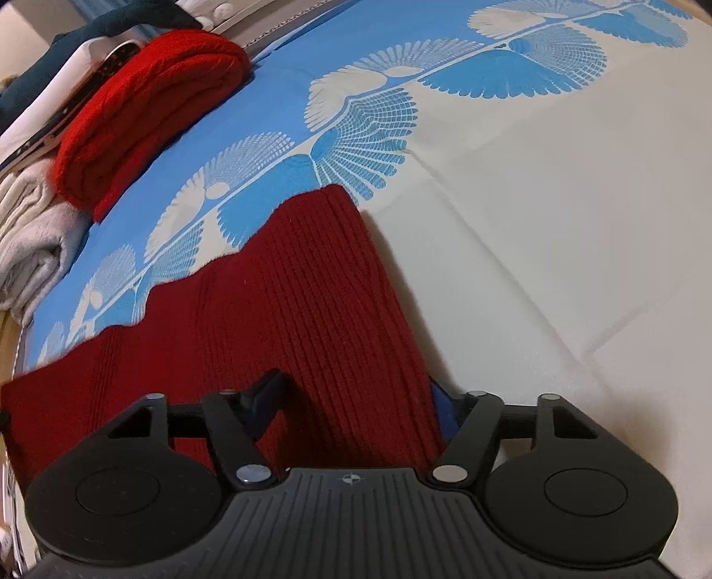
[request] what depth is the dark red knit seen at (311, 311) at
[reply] ~16.6 cm
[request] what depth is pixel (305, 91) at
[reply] ~43.3 cm
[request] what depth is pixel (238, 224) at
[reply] ~32.8 cm
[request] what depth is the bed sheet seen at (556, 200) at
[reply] ~18.7 cm
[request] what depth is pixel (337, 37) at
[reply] ~53.6 cm
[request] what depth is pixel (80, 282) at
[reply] ~55.0 cm
